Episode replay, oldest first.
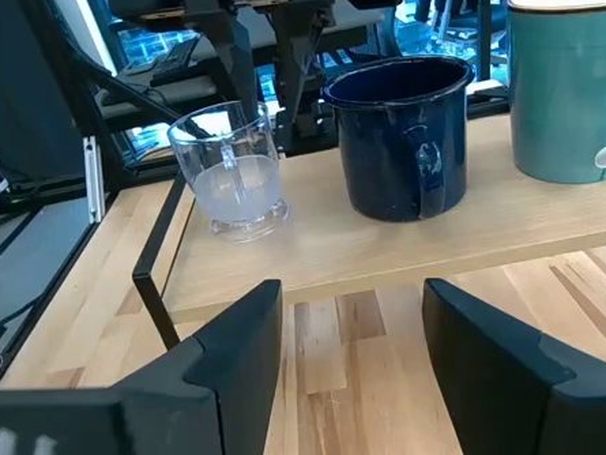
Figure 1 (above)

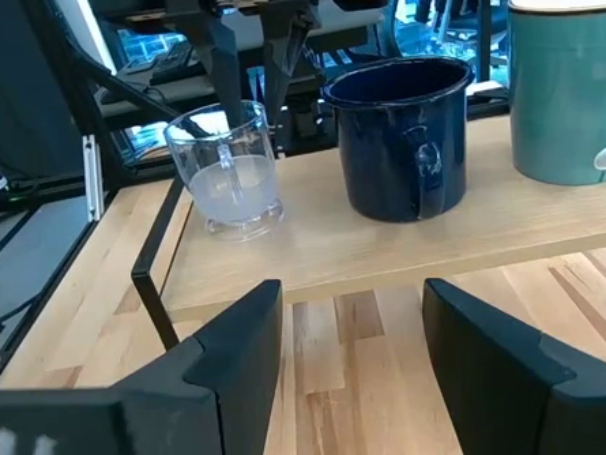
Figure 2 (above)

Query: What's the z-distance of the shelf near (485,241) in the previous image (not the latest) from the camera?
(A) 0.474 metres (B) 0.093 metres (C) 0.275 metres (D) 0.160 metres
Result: C
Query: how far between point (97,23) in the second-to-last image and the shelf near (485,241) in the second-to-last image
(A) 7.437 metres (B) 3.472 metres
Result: B
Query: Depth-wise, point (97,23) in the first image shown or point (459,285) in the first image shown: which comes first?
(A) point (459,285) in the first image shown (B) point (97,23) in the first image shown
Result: A
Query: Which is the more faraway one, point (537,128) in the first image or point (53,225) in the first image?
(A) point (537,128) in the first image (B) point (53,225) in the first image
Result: B
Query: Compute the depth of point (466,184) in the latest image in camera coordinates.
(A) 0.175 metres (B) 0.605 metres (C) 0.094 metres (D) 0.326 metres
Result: D
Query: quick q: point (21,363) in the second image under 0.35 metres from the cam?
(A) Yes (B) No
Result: B
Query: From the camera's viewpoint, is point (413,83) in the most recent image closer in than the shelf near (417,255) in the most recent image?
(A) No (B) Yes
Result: A
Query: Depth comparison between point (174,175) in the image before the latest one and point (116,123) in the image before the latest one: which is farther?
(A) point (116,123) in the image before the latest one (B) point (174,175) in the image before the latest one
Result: A
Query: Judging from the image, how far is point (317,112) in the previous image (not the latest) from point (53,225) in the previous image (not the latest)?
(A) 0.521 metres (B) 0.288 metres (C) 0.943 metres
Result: A
